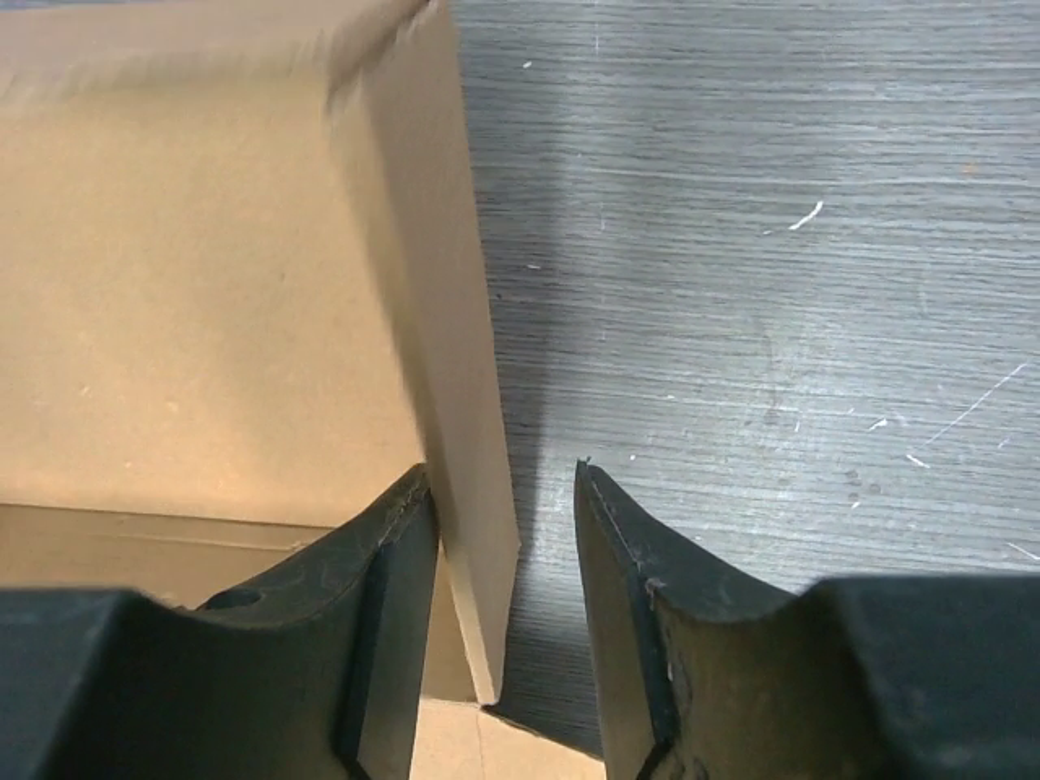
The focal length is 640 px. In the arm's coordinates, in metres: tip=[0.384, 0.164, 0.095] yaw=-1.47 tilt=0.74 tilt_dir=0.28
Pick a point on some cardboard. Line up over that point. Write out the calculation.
Cardboard: pixel (247, 324)
Where the gripper would land: (541, 413)
Offset right in the picture ≈ -0.087 m
Offset up in the picture ≈ 0.033 m
Picture right, in the arm's axes = (cos(yaw), sin(yaw)) = (cos(-1.47), sin(-1.47)) = (0.101, -0.995)
Picture up, in the arm's axes = (-sin(yaw), cos(yaw)) = (0.995, 0.101)
Move = offset right · picture right + offset up · picture up = -0.087 · (0.101, -0.995) + 0.033 · (0.995, 0.101) = (0.024, 0.090) m
Target = tip + move = (0.384, 0.164) + (0.024, 0.090) = (0.408, 0.254) m
Distance to move = √(0.024² + 0.090²) = 0.093 m
Lined up to begin with (within 0.02 m)? 0.093 ≥ 0.02, so no
